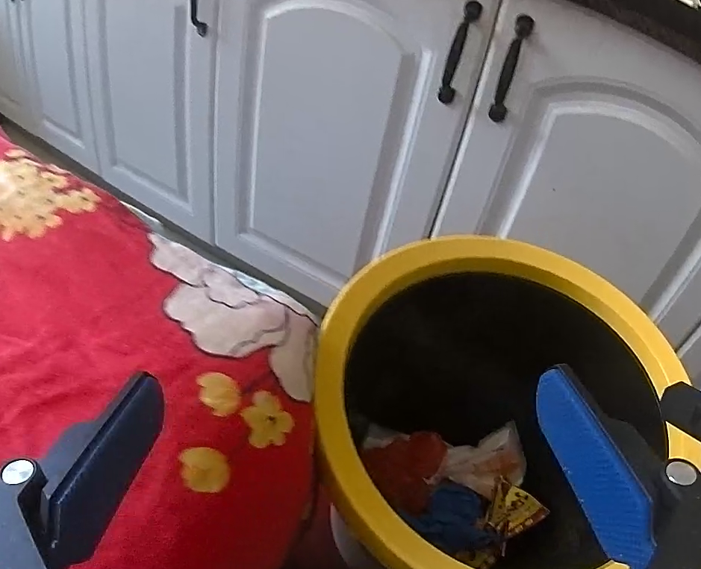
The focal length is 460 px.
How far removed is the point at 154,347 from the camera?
17.0 centimetres

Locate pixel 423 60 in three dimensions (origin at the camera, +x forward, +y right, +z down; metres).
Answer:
(0.484, 0.086, -0.258)

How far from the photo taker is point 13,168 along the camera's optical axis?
21.5 centimetres

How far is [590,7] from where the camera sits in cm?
35.1

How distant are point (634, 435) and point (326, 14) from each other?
56.8cm

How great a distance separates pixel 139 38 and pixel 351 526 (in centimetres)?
82.1

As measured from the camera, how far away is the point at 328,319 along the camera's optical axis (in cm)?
27.1

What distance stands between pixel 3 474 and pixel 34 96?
1.354 metres

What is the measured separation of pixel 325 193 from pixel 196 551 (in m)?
0.592

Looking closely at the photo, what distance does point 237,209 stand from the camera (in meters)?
0.803

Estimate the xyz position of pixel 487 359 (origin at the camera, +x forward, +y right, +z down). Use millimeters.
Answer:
(399, 123, 68)

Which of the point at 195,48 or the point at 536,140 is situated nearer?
the point at 536,140

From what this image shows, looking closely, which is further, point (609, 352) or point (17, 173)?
point (609, 352)

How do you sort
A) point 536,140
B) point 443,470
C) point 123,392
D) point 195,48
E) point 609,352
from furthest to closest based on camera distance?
point 195,48 → point 536,140 → point 443,470 → point 609,352 → point 123,392

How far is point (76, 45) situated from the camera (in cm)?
77.5

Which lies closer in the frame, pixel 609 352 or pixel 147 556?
pixel 147 556

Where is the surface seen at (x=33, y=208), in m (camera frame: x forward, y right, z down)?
(0.198, -0.167, -0.037)

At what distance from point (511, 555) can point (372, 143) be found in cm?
51.4

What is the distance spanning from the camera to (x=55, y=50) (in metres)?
0.821

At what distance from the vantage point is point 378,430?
428mm

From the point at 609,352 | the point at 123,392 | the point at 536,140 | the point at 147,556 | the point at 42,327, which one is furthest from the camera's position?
the point at 536,140

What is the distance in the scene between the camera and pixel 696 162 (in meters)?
0.382

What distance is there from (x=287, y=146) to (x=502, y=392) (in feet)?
1.509
